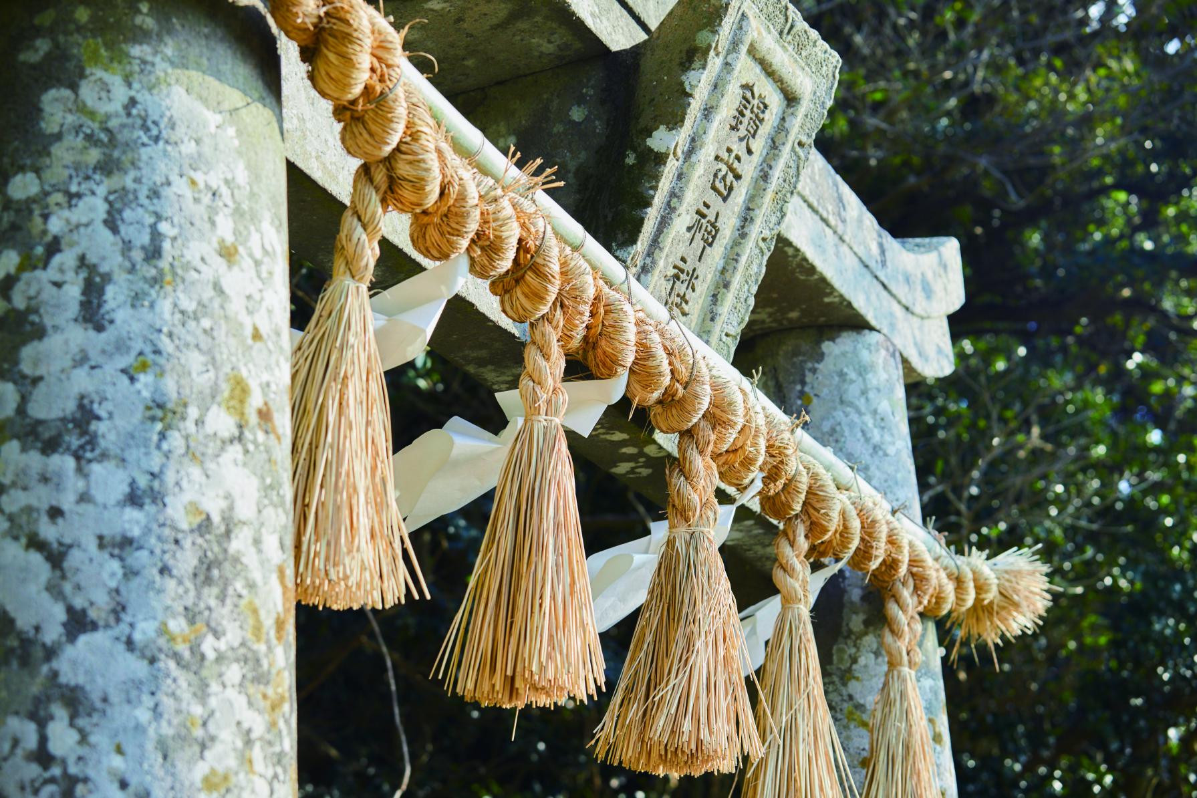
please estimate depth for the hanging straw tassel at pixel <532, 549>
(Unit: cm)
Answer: 213.2 centimeters
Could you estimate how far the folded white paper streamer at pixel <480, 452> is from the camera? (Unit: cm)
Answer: 235.4 centimeters
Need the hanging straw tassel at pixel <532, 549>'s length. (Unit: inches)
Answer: 19.7 inches
